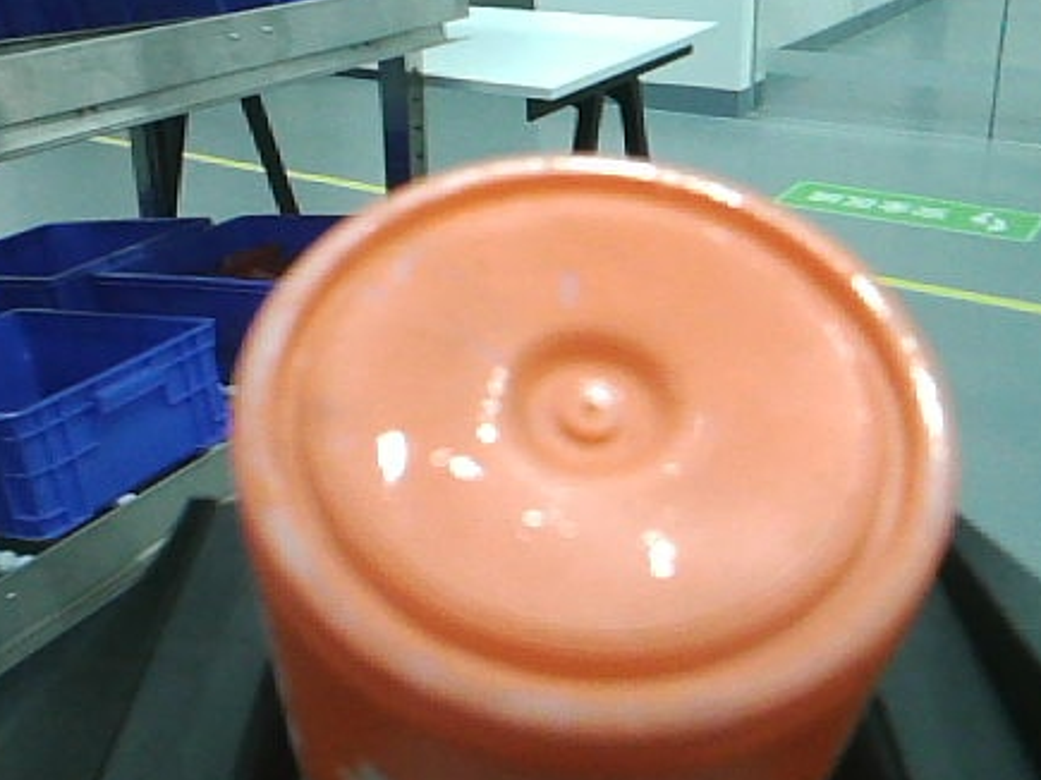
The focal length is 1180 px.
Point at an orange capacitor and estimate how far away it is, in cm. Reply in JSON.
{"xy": [597, 443], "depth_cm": 8.0}
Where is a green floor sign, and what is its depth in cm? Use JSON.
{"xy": [1027, 223], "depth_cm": 345.4}
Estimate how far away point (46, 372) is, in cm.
163.7
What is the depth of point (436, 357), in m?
0.082
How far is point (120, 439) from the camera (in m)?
1.557
